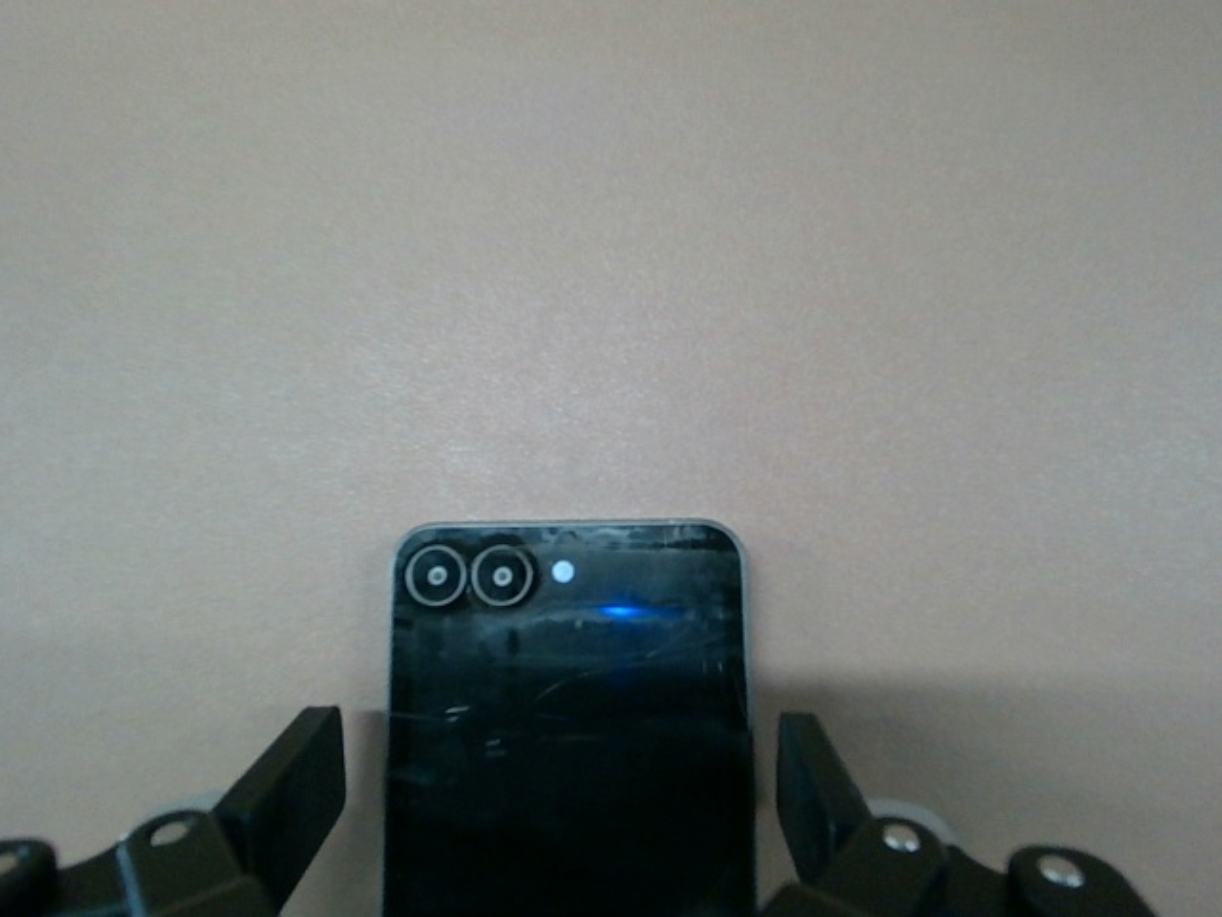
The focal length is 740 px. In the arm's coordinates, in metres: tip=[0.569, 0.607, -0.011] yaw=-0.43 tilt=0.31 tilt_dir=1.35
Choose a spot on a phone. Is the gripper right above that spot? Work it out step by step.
Phone: at (569, 778)
Spot straight below the gripper: (567, 730)
Gap right in the picture ~ 0.002 m
Gap up in the picture ~ -0.007 m
Picture right, in the arm's axes = (cos(yaw), sin(yaw)) = (cos(-0.43), sin(-0.43)) = (0.909, -0.417)
Picture up, in the arm's axes = (-sin(yaw), cos(yaw)) = (0.417, 0.909)
Move = gap right * picture right + gap up * picture up = 0.002 * (0.909, -0.417) + (-0.007) * (0.417, 0.909) = (-0.001, -0.007) m
Target = tip + move = (0.569, 0.607) + (-0.001, -0.007) = (0.568, 0.600) m
Distance to move = sqrt((-0.001)**2 + (-0.007)**2) = 0.007 m
Lined up (within 0.02 m)? 0.007 < 0.02, so yes
